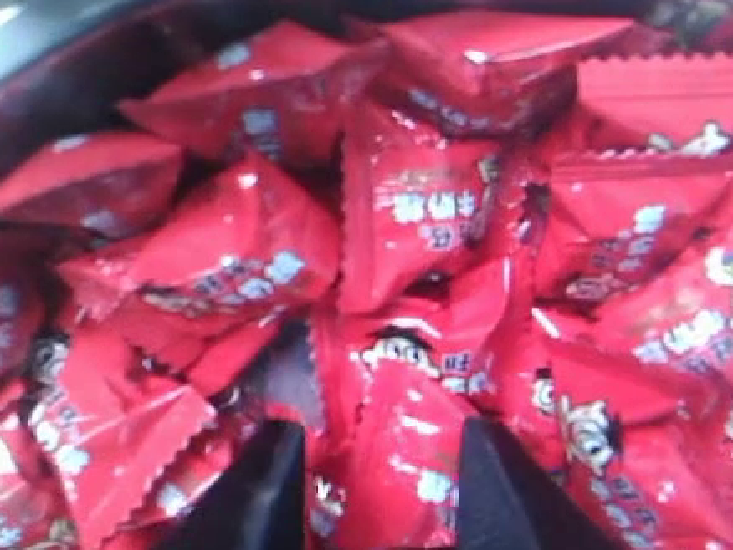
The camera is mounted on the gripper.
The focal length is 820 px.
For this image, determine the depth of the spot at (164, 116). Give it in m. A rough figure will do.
0.10
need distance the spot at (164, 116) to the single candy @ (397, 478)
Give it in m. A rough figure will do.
0.06
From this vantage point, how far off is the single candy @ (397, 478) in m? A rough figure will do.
0.13
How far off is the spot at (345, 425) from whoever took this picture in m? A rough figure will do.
0.13
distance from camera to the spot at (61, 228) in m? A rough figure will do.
0.12
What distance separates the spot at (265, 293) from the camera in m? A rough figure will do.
0.12
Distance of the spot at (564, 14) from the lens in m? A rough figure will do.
0.12
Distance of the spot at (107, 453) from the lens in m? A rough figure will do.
0.13
